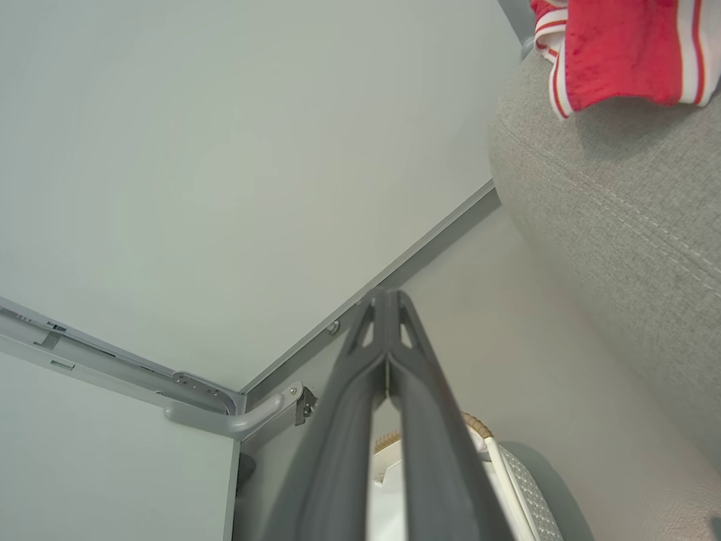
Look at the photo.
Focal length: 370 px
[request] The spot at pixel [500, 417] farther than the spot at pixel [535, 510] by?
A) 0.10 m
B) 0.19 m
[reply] B
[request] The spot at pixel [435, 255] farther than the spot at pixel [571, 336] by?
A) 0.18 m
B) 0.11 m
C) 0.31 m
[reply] C
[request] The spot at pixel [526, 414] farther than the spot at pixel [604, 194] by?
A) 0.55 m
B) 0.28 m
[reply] B
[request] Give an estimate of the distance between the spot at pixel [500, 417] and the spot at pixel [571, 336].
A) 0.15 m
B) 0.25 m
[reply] A
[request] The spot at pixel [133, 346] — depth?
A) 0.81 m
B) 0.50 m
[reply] A
